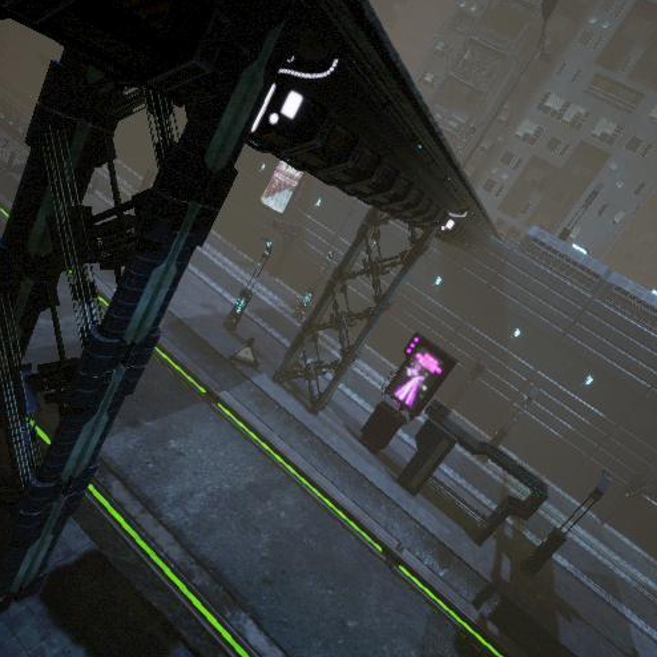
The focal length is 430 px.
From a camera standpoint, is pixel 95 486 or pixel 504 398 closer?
pixel 95 486

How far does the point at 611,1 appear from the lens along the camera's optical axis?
35.6m

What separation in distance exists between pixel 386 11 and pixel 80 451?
2462 inches

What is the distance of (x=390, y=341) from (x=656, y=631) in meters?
21.9

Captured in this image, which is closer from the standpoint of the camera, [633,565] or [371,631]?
[371,631]

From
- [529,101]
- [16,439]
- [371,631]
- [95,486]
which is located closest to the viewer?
[16,439]

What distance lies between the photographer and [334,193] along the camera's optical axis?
33.6 meters

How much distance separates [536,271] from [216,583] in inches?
1012

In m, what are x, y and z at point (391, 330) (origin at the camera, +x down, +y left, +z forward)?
(0.11, -5.03, 32.89)

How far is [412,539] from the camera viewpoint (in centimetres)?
1769

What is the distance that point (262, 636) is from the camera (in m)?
11.3

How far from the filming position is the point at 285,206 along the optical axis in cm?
3558

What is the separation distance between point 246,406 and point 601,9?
4594 centimetres

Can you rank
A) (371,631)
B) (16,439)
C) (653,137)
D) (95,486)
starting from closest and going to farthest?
(16,439), (95,486), (371,631), (653,137)

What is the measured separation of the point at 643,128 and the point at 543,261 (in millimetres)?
20200

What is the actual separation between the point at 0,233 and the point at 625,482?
129 ft

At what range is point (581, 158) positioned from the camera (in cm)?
4143

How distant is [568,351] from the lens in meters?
27.6

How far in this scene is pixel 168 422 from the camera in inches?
682

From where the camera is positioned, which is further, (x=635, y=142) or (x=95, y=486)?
(x=635, y=142)

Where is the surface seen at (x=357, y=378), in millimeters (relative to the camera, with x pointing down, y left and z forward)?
(3152, -1930, 27255)

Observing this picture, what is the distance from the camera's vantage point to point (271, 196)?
1419 inches

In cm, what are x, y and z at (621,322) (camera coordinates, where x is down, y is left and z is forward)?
(-40, -1885, 2593)
